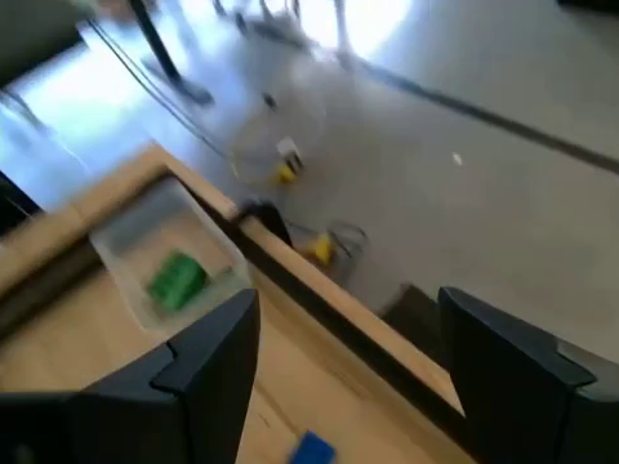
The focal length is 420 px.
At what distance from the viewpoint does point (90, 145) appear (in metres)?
2.253

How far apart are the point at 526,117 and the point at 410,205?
68.7 centimetres

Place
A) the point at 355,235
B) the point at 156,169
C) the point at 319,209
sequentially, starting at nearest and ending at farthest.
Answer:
the point at 156,169
the point at 355,235
the point at 319,209

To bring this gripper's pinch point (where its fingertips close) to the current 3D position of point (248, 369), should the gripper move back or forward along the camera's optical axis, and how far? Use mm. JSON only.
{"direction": "back", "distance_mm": 18}

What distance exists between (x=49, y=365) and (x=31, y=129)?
2513 mm

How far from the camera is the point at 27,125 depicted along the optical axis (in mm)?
2514

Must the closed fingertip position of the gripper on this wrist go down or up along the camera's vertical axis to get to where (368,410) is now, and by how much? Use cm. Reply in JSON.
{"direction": "down", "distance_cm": 15.0}

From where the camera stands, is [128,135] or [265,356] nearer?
[265,356]

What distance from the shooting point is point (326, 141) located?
77.70 inches

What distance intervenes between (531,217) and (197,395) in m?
1.627

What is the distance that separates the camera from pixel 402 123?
6.375 ft

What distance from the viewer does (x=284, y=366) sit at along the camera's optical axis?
437 millimetres

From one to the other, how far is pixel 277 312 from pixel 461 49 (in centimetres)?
218.1

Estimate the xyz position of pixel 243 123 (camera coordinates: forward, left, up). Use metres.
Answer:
(2.187, 0.346, 0.568)

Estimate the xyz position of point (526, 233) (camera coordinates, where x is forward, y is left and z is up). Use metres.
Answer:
(1.438, -0.754, -0.007)

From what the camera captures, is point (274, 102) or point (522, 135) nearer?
point (522, 135)

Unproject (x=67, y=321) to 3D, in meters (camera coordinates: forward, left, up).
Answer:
(0.531, 0.308, -0.114)

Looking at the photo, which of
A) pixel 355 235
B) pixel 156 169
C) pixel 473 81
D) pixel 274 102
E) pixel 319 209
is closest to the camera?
pixel 156 169

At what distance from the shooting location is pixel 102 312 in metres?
0.530

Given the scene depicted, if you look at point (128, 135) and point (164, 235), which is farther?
point (128, 135)

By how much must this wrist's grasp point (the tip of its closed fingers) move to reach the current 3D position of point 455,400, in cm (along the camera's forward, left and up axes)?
(26.5, -12.0, -13.3)

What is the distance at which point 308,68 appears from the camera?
2.389m

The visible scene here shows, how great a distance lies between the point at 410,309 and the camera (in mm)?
819

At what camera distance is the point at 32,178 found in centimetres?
215.4

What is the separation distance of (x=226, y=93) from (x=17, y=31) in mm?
1565

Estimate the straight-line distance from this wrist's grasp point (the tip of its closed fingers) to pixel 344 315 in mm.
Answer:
343

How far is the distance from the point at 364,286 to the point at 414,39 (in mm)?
1622
